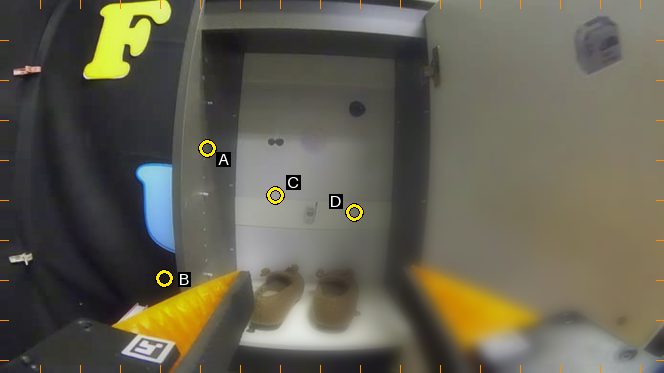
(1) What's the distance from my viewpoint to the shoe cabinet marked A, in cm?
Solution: 47.4
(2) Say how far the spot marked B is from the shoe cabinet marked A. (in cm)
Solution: 57.5
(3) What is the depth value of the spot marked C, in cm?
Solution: 66.6
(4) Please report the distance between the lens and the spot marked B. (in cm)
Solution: 78.9
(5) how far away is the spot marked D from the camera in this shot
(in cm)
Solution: 68.0
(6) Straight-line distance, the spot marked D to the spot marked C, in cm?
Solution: 17.5
